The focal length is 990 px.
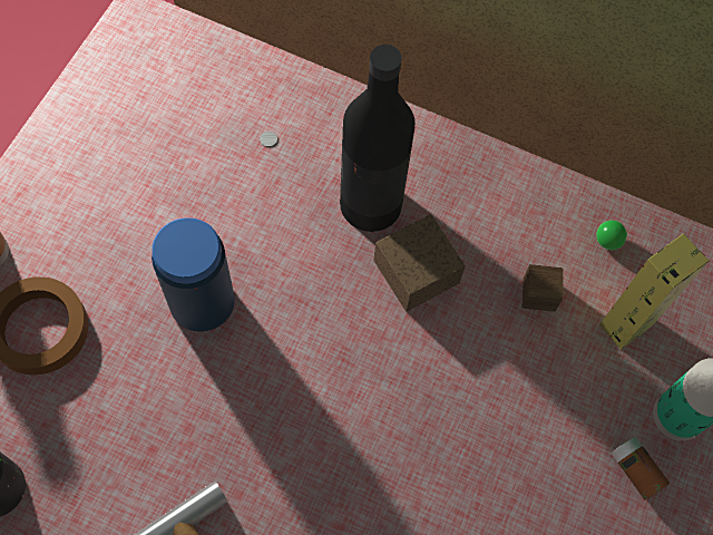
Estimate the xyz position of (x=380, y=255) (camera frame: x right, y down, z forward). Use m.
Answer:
(0.028, -0.013, 1.143)

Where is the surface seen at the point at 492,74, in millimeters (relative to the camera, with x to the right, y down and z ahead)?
(183, -259, 1326)

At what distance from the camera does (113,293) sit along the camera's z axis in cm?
115.5

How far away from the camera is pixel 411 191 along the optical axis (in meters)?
1.22

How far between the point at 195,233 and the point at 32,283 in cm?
23.5

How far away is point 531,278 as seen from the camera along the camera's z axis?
1.14m

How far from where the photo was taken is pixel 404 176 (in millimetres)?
1111

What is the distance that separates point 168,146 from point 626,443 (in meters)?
0.65

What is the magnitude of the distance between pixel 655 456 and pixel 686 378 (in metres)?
0.12

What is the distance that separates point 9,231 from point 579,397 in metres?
0.69

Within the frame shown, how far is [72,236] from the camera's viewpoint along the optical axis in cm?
118.2

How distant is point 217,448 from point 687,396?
1.648 ft

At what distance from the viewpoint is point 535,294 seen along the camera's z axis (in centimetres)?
112.9

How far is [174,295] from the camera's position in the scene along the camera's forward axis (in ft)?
3.42

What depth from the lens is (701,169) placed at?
1.30 metres

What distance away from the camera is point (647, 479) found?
41.56 inches

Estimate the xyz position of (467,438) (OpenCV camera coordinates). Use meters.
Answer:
(0.123, 0.190, 1.100)
